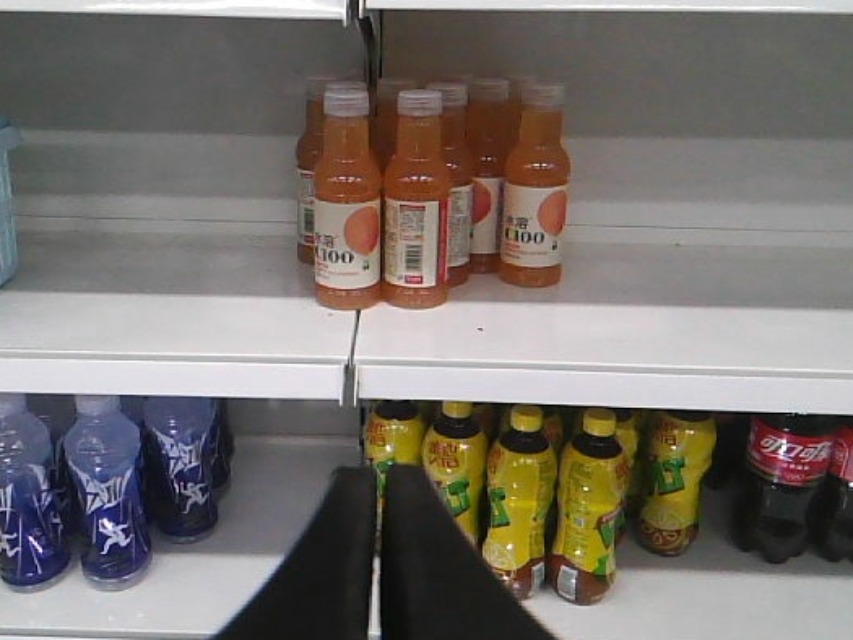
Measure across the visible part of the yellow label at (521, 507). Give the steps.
True span ≈ 5.5 cm
Opposite edges: (492, 506), (548, 509)
Apparent span = √((548 - 492)² + (509 - 506)²) = 56 px
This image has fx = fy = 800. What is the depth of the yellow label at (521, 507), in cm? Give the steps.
Depth = focal length × true span / apparent span = 800 × 5.5 / 56 = 78.6 cm
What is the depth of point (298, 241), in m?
0.881
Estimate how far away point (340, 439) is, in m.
1.091
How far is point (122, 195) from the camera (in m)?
0.962
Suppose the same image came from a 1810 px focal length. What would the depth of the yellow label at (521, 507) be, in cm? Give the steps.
Depth = focal length × true span / apparent span = 1810 × 5.5 / 56 = 177.8 cm
